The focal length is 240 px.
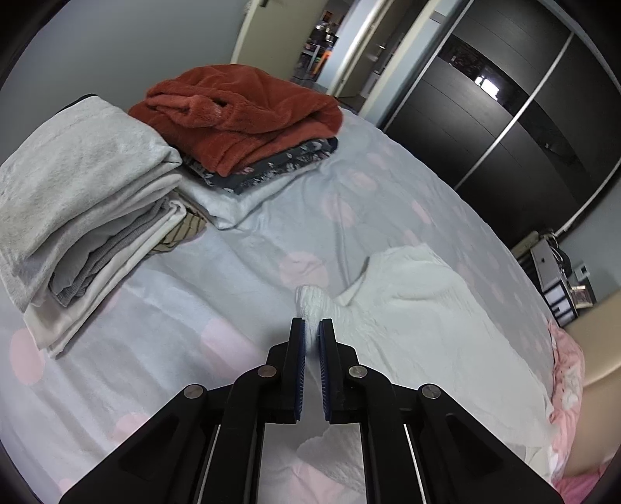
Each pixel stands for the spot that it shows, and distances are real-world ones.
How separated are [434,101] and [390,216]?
136.1 cm

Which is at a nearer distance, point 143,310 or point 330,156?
point 143,310

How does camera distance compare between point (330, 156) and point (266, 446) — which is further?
point (330, 156)

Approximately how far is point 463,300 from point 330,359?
43.4cm

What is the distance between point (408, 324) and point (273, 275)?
208 millimetres

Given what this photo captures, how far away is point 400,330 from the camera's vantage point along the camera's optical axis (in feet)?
1.029

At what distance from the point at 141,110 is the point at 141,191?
0.521ft

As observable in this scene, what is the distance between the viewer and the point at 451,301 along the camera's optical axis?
0.388 meters

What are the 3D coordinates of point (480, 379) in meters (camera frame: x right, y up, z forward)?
(0.319, -0.217, 0.325)

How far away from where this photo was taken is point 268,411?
0.210 ft

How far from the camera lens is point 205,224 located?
28.6 centimetres

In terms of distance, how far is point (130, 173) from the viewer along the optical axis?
0.523 ft

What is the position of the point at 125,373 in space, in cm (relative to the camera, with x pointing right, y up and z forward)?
(-17.9, -10.7, 16.3)

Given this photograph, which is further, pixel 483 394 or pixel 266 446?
pixel 483 394

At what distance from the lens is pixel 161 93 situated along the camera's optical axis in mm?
213

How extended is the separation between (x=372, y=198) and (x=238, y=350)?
0.379m

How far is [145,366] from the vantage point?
6.96 inches

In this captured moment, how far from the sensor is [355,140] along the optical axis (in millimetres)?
608

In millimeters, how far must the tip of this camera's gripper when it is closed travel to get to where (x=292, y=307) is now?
146

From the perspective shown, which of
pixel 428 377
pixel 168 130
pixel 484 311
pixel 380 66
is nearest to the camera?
pixel 168 130

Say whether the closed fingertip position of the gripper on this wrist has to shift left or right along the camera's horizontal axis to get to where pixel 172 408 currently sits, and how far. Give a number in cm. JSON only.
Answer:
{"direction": "left", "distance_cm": 4.0}

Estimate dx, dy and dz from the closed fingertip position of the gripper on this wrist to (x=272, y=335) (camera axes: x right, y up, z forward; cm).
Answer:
(-4.0, -4.3, 11.8)

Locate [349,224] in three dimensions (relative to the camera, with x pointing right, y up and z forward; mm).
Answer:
(66, 64, 390)

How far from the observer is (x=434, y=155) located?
138.1 cm

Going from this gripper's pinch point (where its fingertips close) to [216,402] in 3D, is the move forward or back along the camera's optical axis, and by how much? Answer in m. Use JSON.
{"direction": "back", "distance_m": 0.066}

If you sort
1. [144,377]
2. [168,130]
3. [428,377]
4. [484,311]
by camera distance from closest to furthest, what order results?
1. [144,377]
2. [168,130]
3. [428,377]
4. [484,311]

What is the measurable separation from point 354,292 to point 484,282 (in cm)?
43.0
